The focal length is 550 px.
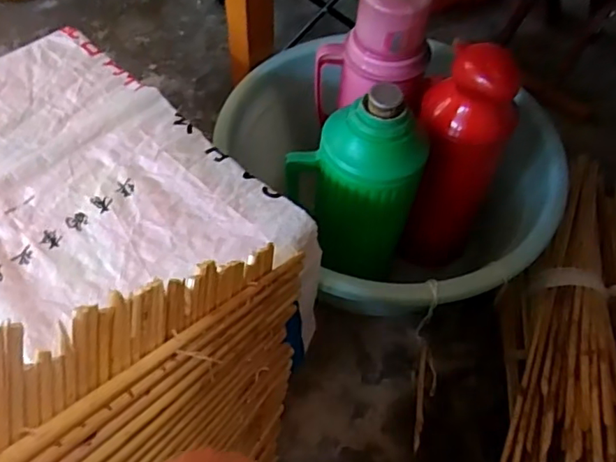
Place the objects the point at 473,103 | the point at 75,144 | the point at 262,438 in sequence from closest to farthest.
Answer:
the point at 262,438, the point at 75,144, the point at 473,103

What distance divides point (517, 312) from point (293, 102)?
17.77 inches

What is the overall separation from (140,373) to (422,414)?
51.0cm

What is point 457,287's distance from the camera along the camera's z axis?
2.068 feet

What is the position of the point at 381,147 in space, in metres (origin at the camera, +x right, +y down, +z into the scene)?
(0.079, -0.090, 0.596)

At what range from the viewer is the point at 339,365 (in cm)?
76.1

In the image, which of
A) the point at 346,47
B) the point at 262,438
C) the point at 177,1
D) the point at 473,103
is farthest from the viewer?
the point at 177,1

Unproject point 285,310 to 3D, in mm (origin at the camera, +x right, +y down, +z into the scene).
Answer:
(-21, 74, 517)

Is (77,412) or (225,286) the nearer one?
(77,412)

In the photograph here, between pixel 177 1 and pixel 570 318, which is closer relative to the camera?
pixel 570 318

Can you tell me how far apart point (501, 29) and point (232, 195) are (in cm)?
79.1

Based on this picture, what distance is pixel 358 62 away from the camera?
2.373 ft

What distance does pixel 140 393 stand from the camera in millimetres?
306

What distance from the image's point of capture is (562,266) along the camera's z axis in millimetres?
736

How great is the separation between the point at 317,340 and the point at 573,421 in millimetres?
330

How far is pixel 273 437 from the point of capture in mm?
554

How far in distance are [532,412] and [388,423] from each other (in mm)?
178

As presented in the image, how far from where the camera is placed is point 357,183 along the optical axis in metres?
0.622

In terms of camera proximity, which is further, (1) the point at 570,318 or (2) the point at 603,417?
(1) the point at 570,318

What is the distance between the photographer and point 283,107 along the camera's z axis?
85.8 centimetres

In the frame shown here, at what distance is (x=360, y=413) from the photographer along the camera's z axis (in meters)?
0.728

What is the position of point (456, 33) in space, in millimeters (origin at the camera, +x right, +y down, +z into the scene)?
(314, -418, 1174)

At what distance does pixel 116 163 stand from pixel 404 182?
31.5 centimetres
